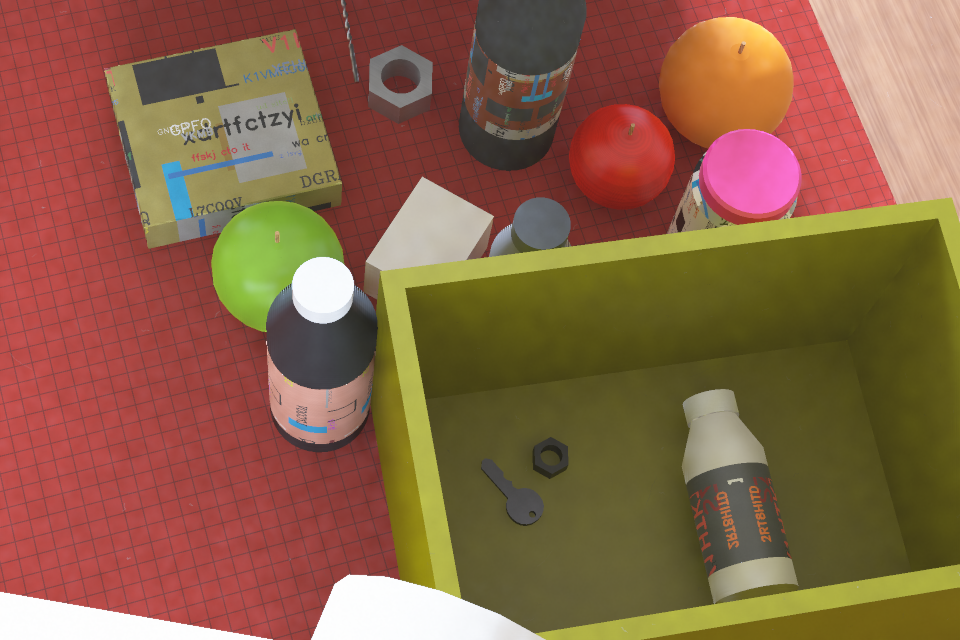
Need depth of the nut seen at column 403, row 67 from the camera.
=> 43.6 in
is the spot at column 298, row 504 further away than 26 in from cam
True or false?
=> True
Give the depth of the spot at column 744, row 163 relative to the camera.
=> 39.0 in
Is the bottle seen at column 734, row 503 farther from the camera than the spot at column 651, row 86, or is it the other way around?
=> The spot at column 651, row 86
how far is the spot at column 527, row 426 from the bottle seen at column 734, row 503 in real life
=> 5.2 in
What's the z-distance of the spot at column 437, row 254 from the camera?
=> 40.4 in
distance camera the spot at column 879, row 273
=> 38.5 in
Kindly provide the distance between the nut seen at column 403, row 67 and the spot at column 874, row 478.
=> 14.9 in
